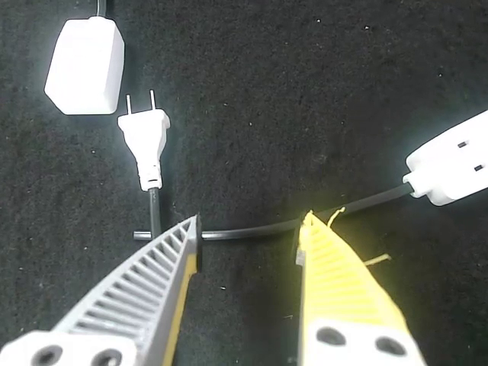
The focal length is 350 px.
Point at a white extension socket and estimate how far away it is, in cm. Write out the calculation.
Location: (450, 168)
Edge pixels: (439, 135), (469, 194)
Apparent size = sqrt((469 - 439)^2 + (194 - 135)^2) = 66 px
Actual size ≈ 2.9 cm
Distance from the camera = focal length * actual size / apparent size = 350 * 2.9 / 66 = 15.4 cm
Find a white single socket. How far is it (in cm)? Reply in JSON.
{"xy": [86, 65], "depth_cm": 18.5}
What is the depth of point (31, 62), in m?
0.215
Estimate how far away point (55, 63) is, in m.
0.186
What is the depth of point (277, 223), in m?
0.170
